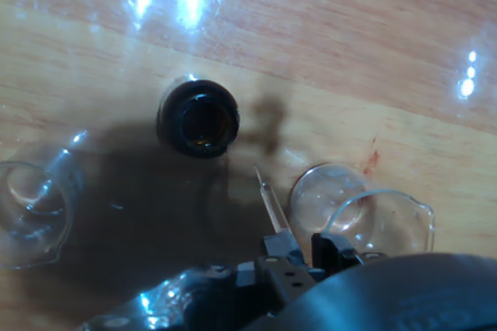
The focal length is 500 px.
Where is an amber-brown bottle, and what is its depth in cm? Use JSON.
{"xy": [198, 114], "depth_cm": 32.3}
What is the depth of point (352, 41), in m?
0.428
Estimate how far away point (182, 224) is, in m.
0.437
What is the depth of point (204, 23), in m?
0.411
